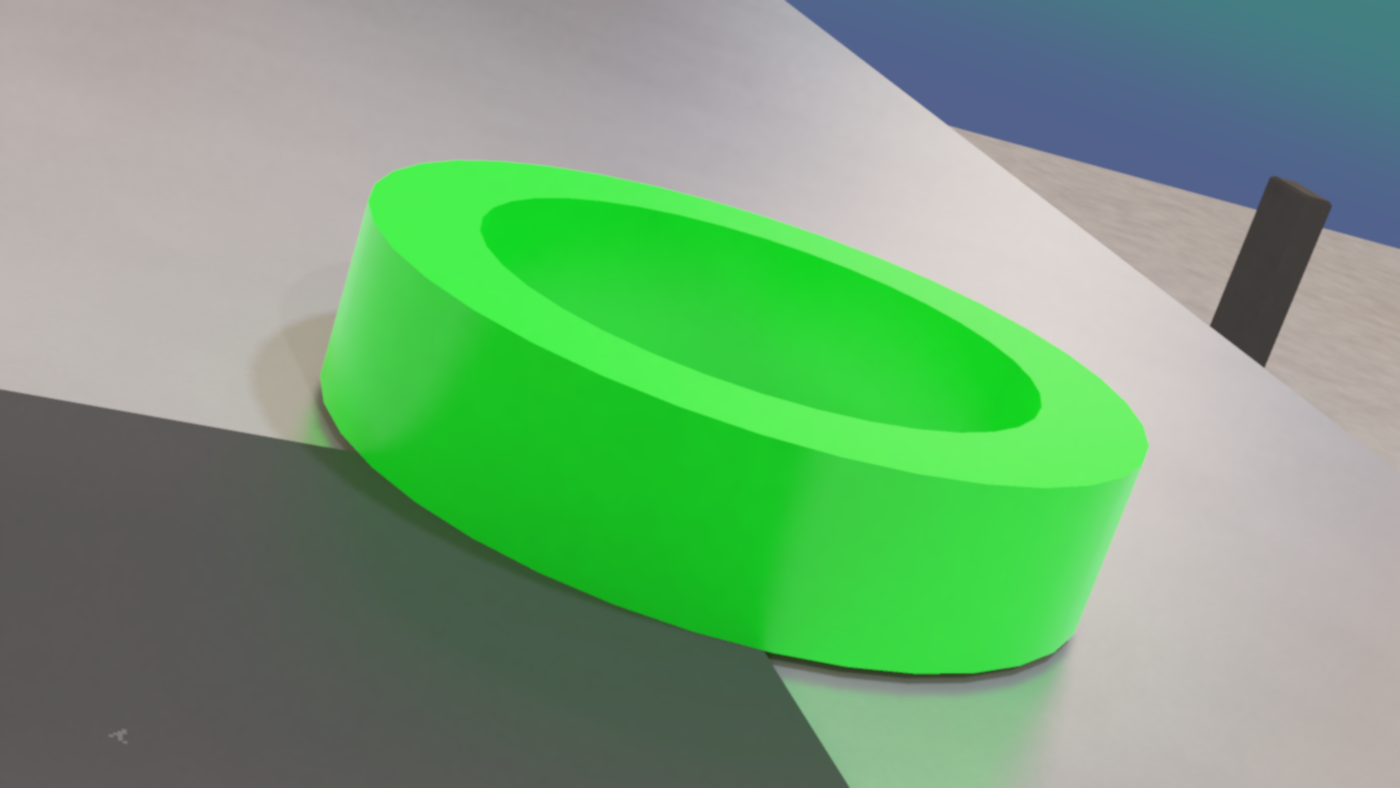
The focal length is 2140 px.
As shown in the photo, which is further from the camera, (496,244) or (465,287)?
(496,244)

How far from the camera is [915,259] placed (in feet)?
1.49

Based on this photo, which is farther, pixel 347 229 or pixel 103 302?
pixel 347 229

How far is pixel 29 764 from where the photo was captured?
0.17 meters

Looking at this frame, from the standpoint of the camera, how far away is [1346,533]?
359 mm

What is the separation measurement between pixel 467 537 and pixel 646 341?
8.3cm

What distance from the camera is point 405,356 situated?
9.67 inches

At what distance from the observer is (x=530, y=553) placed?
23.7cm

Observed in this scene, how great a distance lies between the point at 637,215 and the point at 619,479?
8.4 cm

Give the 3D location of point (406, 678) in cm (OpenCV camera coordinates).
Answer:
(-2.8, 2.7, 20.4)

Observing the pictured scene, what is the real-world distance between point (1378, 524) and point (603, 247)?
152mm

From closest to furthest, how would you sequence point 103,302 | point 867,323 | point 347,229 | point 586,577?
point 586,577 → point 103,302 → point 867,323 → point 347,229

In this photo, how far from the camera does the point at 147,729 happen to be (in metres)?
0.18

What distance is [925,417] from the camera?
1.006 feet

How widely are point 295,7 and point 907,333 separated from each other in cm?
24.3

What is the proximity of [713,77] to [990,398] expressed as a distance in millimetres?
312

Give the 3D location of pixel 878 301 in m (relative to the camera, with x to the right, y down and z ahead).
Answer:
(0.026, -0.013, 0.311)

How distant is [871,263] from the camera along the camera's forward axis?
0.32 meters

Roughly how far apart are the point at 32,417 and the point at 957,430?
0.13 m

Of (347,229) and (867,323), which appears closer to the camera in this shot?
(867,323)

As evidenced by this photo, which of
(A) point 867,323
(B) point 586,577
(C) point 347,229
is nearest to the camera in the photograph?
(B) point 586,577

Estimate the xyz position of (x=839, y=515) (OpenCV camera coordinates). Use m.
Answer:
(0.015, 0.013, 0.231)

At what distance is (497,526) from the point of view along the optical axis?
238 mm
